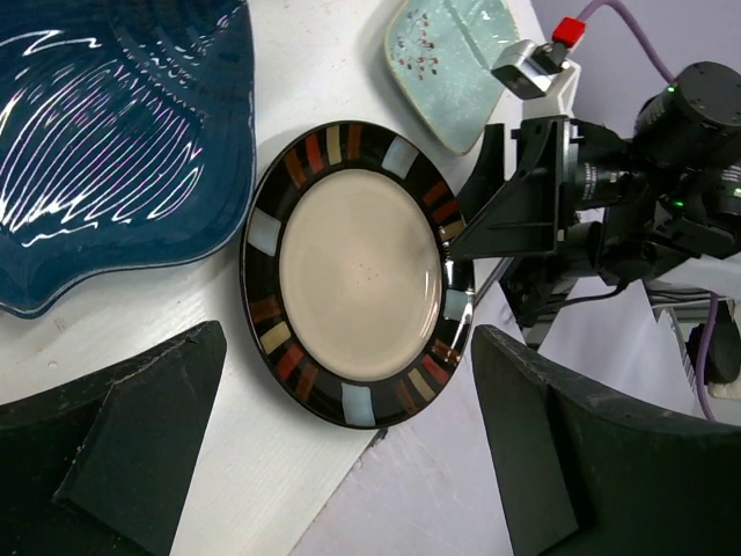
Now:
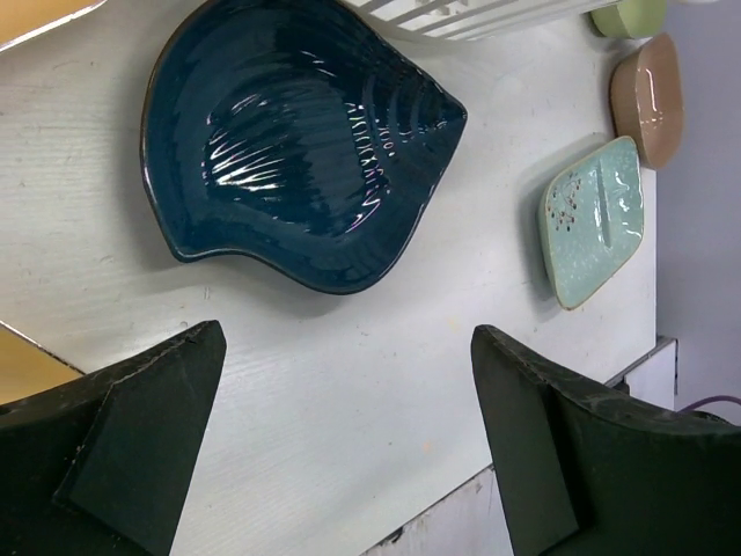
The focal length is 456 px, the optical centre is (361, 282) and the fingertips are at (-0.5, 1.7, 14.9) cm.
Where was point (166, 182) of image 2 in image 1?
out of view
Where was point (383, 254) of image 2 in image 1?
[238, 191]
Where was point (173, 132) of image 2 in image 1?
out of view
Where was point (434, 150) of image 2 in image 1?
[233, 55]
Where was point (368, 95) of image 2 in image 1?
[128, 40]
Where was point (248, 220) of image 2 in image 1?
[77, 242]
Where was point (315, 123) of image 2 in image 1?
[90, 104]
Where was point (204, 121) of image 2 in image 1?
out of view
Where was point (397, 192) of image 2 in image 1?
[220, 122]
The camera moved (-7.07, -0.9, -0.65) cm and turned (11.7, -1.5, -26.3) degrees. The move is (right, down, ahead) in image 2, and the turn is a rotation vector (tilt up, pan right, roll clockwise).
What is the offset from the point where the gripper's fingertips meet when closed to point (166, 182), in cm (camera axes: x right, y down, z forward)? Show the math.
Same point in image 1: out of view, so can't triangulate
Estimated depth: about 19.3 cm
Right of the camera = (x - centre x) * depth / focal length = (166 - 361) * 19.3 / 456 = -8.3 cm
Down from the camera = (y - centre y) * depth / focal length = (182 - 282) * 19.3 / 456 = -4.2 cm
Offset = (right, down, depth) - fingertips = (-8.3, -4.2, 19.3) - (-0.5, 1.7, 14.9) = (-7.8, -5.9, 4.4) cm
Is that point where the fingertips would close? no
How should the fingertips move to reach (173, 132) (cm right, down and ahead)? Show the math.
Same point in image 1: out of view, so can't triangulate
Estimated depth: about 19.6 cm
Right of the camera = (x - centre x) * depth / focal length = (173 - 361) * 19.6 / 456 = -8.1 cm
Down from the camera = (y - centre y) * depth / focal length = (132 - 282) * 19.6 / 456 = -6.4 cm
Offset = (right, down, depth) - fingertips = (-8.1, -6.4, 19.6) - (-0.5, 1.7, 14.9) = (-7.6, -8.1, 4.7) cm
Is that point where the fingertips would close? no
